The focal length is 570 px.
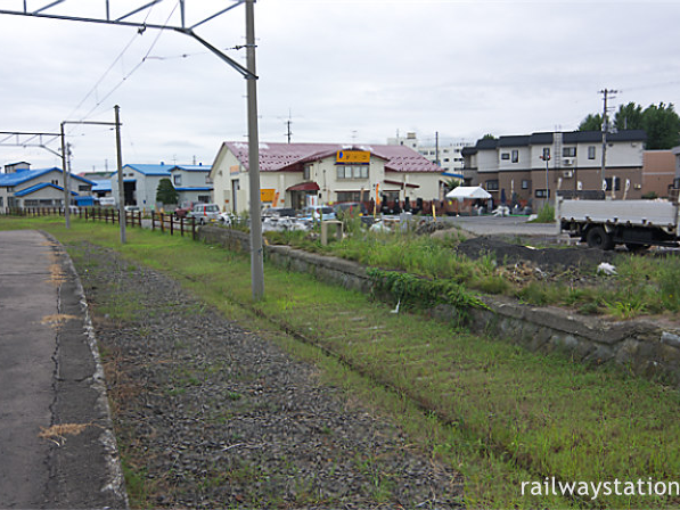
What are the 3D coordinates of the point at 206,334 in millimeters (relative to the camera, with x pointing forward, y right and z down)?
(8986, -2099, 1247)

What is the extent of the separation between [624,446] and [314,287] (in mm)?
8626

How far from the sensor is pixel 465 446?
4.98 meters

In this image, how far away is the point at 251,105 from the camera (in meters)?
11.4

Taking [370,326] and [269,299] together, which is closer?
[370,326]

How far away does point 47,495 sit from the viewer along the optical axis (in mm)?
3721

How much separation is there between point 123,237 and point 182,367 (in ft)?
66.1

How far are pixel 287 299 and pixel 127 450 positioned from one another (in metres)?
6.63

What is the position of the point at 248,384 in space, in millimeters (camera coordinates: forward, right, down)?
(6665, -1065, 1510)

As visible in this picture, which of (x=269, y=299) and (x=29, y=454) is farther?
(x=269, y=299)

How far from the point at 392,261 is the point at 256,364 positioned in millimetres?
5056

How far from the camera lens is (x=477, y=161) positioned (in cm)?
6383

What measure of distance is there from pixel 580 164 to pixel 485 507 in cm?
5860

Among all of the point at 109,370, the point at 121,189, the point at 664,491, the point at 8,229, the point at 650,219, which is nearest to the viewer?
the point at 664,491

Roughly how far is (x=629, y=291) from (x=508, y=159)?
55.8 metres

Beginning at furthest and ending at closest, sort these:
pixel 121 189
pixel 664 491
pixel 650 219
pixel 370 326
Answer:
pixel 121 189 > pixel 650 219 > pixel 370 326 > pixel 664 491

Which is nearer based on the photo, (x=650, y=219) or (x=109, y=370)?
(x=109, y=370)

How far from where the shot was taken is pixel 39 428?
476cm

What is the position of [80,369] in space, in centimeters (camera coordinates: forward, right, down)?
(638, -290, 128)

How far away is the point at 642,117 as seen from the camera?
76523 millimetres

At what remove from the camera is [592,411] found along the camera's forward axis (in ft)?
18.0

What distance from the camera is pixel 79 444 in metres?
4.45

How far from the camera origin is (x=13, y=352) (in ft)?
23.2
